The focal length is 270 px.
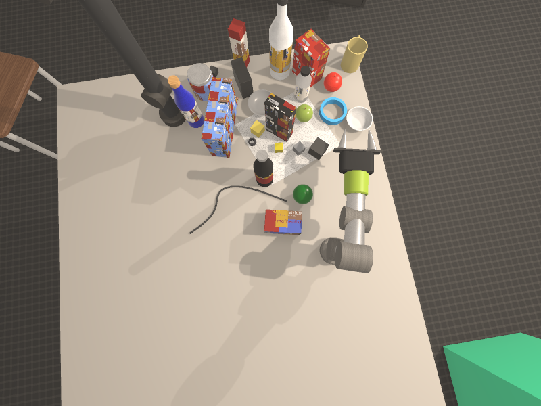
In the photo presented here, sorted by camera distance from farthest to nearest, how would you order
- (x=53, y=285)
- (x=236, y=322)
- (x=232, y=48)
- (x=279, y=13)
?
(x=53, y=285) > (x=232, y=48) > (x=236, y=322) > (x=279, y=13)

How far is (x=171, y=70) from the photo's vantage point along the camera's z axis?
1017 mm

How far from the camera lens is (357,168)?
0.749 m

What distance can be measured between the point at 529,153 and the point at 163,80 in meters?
2.188

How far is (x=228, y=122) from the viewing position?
2.870 feet

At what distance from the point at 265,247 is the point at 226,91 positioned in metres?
0.513

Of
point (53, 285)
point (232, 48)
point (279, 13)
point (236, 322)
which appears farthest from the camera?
point (53, 285)

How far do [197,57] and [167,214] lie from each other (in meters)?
1.446

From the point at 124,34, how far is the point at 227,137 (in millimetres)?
374

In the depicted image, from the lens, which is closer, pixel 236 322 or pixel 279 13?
pixel 279 13

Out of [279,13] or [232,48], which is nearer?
[279,13]

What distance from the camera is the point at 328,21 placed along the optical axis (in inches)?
75.57

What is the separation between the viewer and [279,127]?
34.73 inches

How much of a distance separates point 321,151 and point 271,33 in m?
0.392

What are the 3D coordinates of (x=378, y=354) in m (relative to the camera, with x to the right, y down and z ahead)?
(0.333, 0.469, 0.825)

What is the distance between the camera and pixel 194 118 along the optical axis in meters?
0.911

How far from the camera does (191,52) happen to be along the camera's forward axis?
188.5 centimetres

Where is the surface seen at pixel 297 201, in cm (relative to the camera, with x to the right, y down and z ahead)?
(8.8, -0.6, 87.5)

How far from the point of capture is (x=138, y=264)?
34.76 inches

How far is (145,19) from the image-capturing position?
1.939 m

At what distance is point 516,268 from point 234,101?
1.869m

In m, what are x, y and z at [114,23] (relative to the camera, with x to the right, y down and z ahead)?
(-0.330, -0.380, 0.565)
